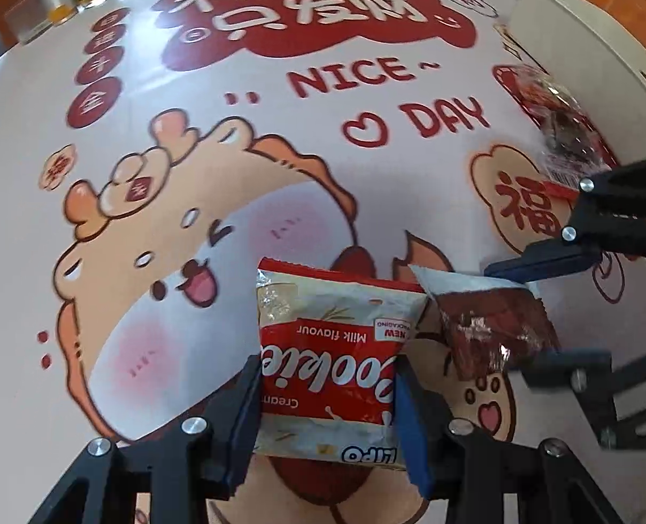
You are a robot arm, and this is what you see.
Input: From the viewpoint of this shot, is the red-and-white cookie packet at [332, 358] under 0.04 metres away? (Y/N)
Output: N
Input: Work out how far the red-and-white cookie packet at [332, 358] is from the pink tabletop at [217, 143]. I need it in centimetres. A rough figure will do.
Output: Taking depth into account, the red-and-white cookie packet at [332, 358] and the pink tabletop at [217, 143] are 14 centimetres apart.
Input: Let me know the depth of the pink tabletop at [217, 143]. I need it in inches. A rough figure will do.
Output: The distance from the camera to the pink tabletop at [217, 143] is 7 inches.
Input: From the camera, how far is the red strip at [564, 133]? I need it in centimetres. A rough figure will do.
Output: The red strip at [564, 133] has a depth from the camera of 18 centimetres.
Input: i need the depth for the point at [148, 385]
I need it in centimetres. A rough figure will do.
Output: From the lens, the point at [148, 385] is about 13 centimetres away.
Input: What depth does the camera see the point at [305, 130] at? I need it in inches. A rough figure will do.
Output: Along the camera's viewing axis, the point at [305, 130] is 7 inches out.
